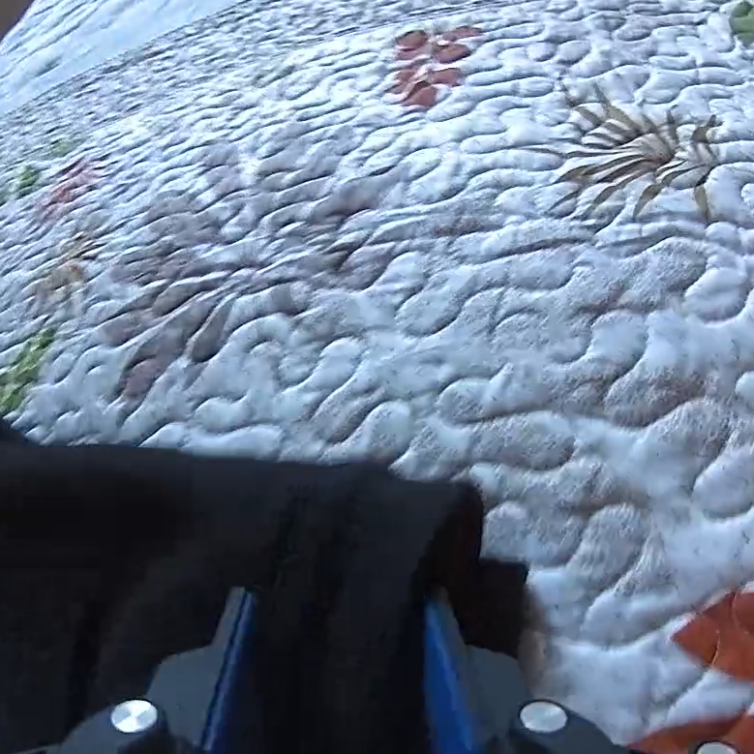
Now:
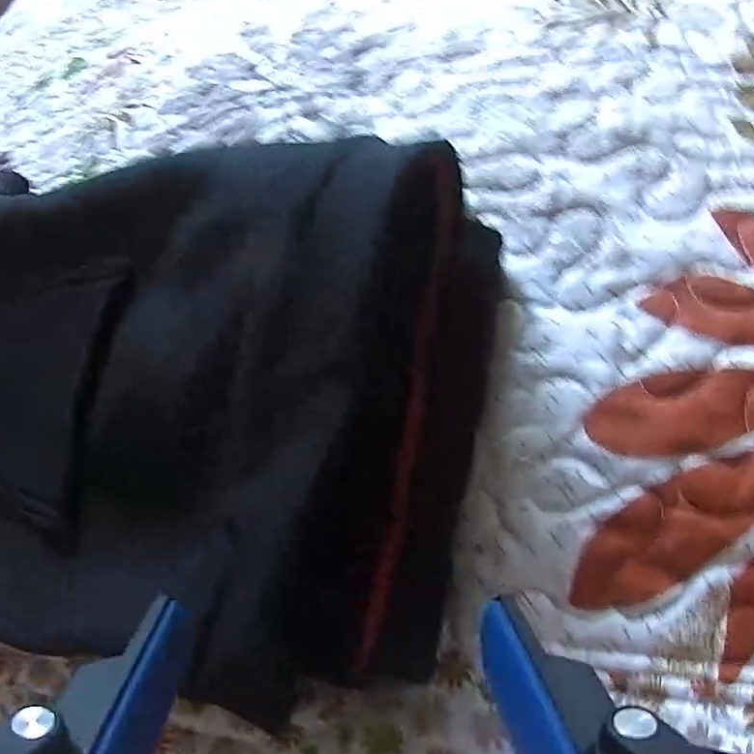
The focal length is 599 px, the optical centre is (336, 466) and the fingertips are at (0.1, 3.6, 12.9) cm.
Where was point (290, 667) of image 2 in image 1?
out of view
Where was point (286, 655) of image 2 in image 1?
out of view
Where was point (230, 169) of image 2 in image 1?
[204, 495]
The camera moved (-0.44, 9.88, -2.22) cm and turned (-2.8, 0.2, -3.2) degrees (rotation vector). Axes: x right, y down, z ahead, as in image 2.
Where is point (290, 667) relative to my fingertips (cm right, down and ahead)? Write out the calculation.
In image 1: out of view, so can't triangulate
Depth ≈ 14.8 cm
Right of the camera ≈ -1.2 cm
Down from the camera ≈ 5.2 cm
Offset = (right, down, depth) - fingertips = (-1.2, 5.2, 14.8) - (0.1, 3.6, 12.9) = (-1.3, 1.6, 1.9) cm
Between the fingers? no
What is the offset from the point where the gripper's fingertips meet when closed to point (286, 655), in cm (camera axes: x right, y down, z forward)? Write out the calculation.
In image 1: out of view, so can't triangulate
Depth ≈ 14.6 cm
Right of the camera ≈ -1.3 cm
Down from the camera ≈ 4.8 cm
Offset = (right, down, depth) - fingertips = (-1.3, 4.8, 14.6) - (0.1, 3.6, 12.9) = (-1.4, 1.2, 1.7) cm
Between the fingers? maybe
